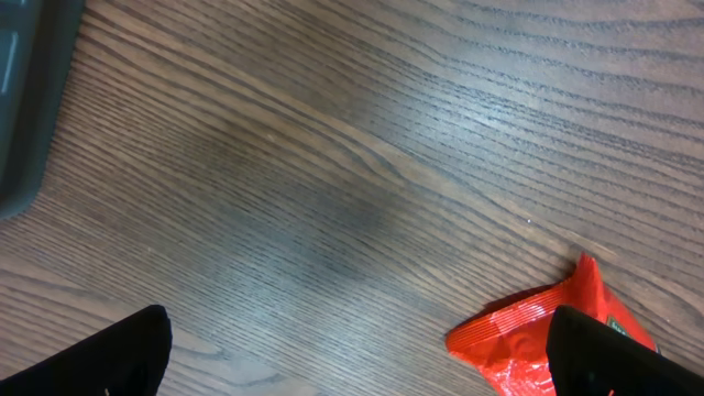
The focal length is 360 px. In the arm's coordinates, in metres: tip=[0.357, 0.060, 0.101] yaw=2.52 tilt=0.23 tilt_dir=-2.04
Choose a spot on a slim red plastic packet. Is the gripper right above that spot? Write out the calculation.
Slim red plastic packet: at (499, 342)
Where the gripper would land: (358, 215)
Gap right in the picture ~ 0.087 m
Gap up in the picture ~ -0.079 m
Picture right, in the arm's axes = (cos(yaw), sin(yaw)) = (cos(2.52), sin(2.52)) = (-0.813, 0.582)
Picture up, in the arm's axes = (-sin(yaw), cos(yaw)) = (-0.582, -0.813)
Move = gap right * picture right + gap up * picture up = 0.087 * (-0.813, 0.582) + (-0.079) * (-0.582, -0.813) = (-0.025, 0.115) m
New position = tip + move = (0.357, 0.060) + (-0.025, 0.115) = (0.332, 0.175) m
Length of the move = sqrt((-0.025)**2 + 0.115**2) = 0.118 m
Lined up (within 0.02 m)? 0.118 >= 0.02, so no
